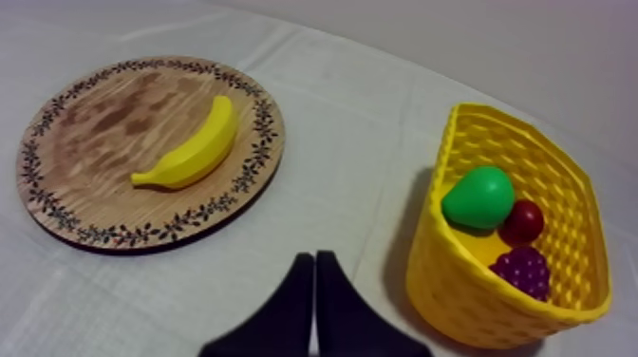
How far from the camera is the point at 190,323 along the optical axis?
244 millimetres

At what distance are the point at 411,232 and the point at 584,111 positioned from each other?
0.484m

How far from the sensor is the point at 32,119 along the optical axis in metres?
0.325

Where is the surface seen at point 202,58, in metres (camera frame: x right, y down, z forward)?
(-0.183, -0.175, 0.490)

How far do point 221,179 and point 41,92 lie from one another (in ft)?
1.027

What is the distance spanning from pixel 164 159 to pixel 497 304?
29.3 centimetres

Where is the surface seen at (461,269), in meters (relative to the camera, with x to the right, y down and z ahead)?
(0.081, 0.055, 0.211)

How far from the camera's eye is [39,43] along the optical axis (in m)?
0.451

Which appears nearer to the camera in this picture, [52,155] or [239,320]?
[239,320]

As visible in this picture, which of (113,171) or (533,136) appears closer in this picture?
(113,171)

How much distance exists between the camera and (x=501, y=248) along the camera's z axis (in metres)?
0.359

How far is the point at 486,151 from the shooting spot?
0.376 metres

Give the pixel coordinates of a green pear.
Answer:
(478, 197)

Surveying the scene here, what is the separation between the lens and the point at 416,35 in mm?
592

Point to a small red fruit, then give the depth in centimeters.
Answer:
(524, 222), 34.6 centimeters

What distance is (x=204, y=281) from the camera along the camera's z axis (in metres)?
0.270

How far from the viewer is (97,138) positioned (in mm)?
341

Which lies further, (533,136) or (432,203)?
(533,136)

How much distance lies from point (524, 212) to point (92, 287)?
41.1 centimetres
